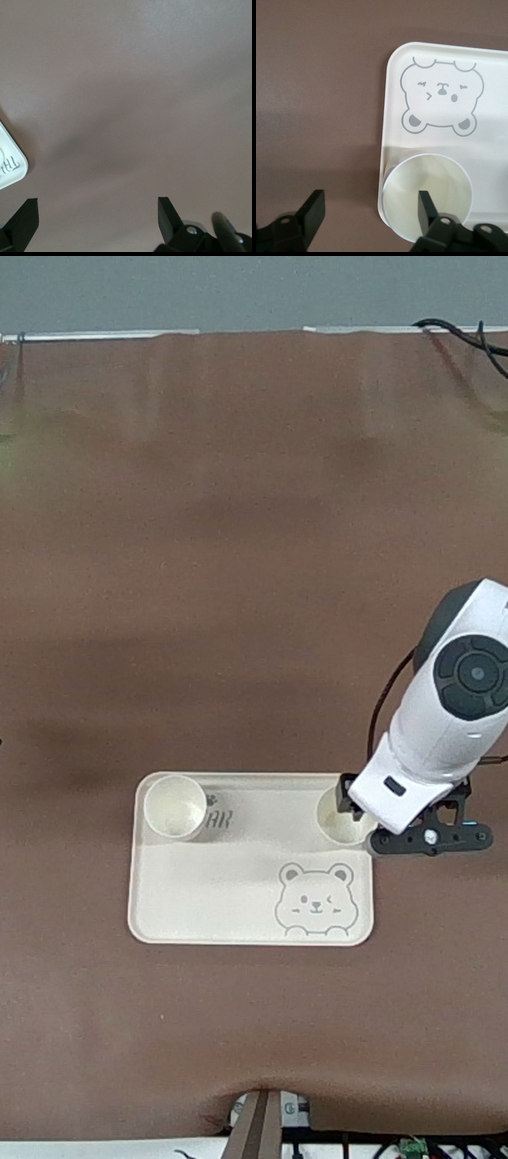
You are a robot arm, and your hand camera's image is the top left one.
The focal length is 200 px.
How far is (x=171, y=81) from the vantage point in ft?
0.971

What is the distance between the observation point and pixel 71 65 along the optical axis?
0.963 ft

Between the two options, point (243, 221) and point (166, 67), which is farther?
point (243, 221)

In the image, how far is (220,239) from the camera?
0.336 feet

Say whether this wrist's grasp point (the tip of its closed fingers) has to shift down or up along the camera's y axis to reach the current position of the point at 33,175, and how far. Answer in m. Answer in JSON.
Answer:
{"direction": "down", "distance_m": 0.028}

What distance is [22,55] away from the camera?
291mm

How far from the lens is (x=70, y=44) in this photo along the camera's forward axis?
0.935 feet

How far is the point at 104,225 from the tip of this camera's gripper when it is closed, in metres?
0.255

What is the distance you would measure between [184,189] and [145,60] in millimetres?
221

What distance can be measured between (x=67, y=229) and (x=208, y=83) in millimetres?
362

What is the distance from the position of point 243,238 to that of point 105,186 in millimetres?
278

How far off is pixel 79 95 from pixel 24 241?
0.221 metres

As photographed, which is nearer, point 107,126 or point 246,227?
point 107,126

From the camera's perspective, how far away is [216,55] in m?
0.283

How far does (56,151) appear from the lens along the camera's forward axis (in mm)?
338

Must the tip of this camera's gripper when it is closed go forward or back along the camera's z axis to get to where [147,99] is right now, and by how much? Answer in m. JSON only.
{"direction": "forward", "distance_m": 0.143}

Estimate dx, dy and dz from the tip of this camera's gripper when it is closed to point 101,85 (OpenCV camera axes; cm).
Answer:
(-1.5, -12.0, 13.9)

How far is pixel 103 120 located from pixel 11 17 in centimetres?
19.8

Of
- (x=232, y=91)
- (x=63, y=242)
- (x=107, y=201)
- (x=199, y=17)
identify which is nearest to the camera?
(x=199, y=17)

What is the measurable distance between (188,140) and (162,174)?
0.230 ft

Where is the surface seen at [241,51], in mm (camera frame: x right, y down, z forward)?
(154, -99, 281)

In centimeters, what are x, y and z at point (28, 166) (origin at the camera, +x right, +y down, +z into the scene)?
(-17.1, 7.0, 34.2)

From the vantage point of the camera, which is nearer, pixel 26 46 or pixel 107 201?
pixel 26 46

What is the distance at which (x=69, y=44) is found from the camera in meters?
0.285

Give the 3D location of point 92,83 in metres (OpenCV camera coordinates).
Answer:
(-0.051, -0.064, 0.300)

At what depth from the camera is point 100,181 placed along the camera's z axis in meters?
0.351

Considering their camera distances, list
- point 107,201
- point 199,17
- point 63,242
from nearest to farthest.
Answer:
1. point 199,17
2. point 107,201
3. point 63,242
